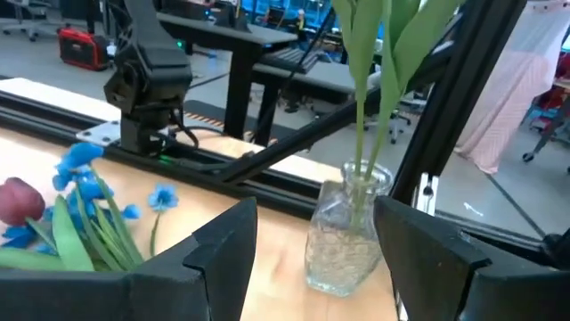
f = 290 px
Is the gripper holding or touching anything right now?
It doesn't appear to be gripping anything, though a clear glass vase stands between its open fingers.

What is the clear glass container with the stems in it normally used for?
Holding cut flowers

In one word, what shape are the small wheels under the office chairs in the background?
Round

What direction, left or right, puts the gripper in line with the red tulip at (18, 201)?
left

How far ahead of your fingertips is the red tulip at (18, 201), counting only the way the gripper faces?
129 mm

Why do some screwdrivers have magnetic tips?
A magnetic tip holds steel screws in place so they don't fall off while being positioned.

